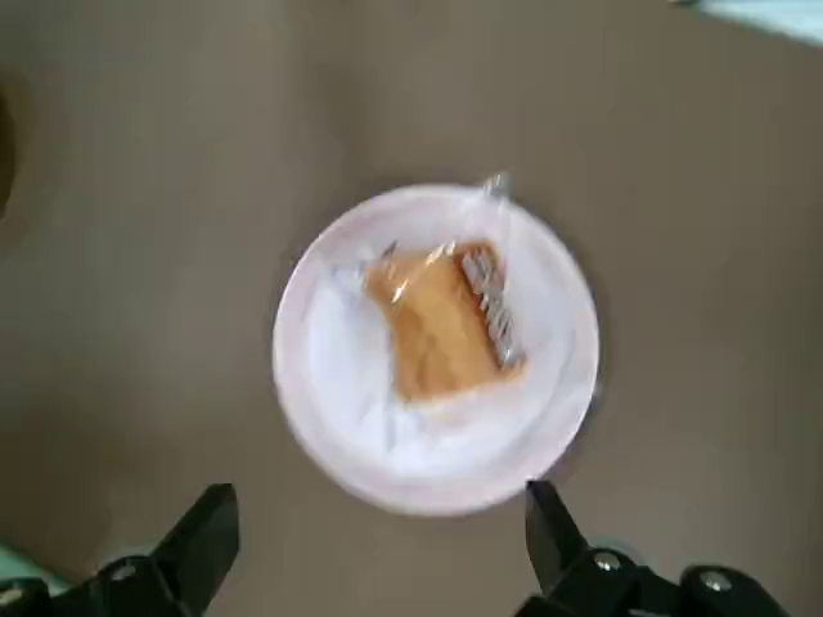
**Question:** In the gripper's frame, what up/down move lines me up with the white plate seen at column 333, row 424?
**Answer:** For the arm to point straight at the white plate seen at column 333, row 424, its up/down shift in the end effector's frame is 3.0 cm down.

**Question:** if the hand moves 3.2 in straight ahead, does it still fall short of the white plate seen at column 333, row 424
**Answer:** Yep.

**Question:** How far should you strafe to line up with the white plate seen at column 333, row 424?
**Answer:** The left/right displacement of the white plate seen at column 333, row 424 relative to the tool tip is 4.0 cm left.

